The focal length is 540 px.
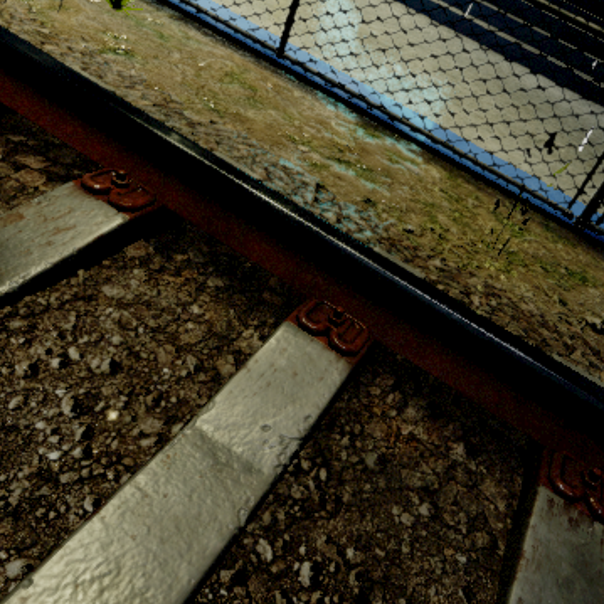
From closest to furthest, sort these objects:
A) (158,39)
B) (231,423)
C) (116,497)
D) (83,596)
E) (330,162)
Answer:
(83,596) < (116,497) < (231,423) < (330,162) < (158,39)

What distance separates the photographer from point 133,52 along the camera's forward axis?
3034mm

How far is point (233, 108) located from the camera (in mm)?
2903

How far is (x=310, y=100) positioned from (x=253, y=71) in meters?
0.42

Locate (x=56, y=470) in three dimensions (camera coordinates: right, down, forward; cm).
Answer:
(-46, 31, 121)

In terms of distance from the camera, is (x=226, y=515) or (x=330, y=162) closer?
(x=226, y=515)

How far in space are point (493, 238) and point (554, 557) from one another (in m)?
1.81

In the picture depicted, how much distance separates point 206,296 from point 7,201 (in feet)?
2.14

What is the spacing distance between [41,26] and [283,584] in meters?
2.93

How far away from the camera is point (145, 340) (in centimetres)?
148

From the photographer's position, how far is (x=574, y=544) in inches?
49.2

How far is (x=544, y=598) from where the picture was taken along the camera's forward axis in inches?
46.2

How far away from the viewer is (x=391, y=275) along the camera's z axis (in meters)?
1.49

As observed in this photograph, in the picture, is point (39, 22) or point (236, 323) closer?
point (236, 323)

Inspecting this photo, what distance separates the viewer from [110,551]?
107cm

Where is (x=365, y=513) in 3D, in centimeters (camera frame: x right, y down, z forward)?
(16, 47, 131)

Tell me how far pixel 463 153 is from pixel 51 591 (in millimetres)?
2994

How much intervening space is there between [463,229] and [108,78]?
1891 mm

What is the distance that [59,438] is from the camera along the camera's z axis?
4.10 ft

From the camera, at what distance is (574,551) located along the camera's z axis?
4.08ft

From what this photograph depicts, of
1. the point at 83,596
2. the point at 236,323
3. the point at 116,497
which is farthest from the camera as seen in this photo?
the point at 236,323

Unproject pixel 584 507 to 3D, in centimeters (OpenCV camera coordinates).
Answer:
(70, 50, 131)
